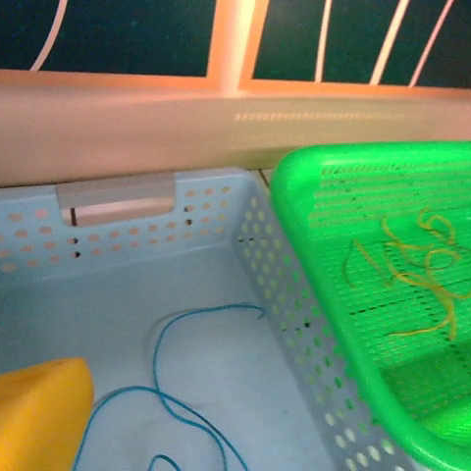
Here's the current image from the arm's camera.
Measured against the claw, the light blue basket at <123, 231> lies left.
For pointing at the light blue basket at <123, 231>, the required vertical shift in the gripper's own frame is down.
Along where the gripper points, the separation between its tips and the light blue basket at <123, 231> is 20.1 centimetres.
